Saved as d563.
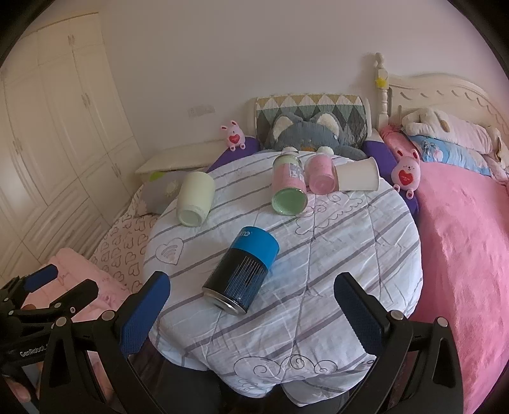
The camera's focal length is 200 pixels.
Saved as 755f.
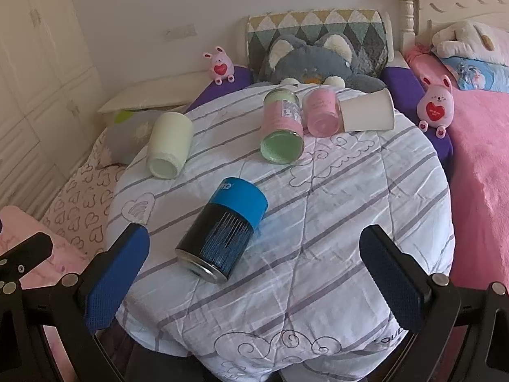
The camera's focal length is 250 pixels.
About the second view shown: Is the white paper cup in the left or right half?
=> left
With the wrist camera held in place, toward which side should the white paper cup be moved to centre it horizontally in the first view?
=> left
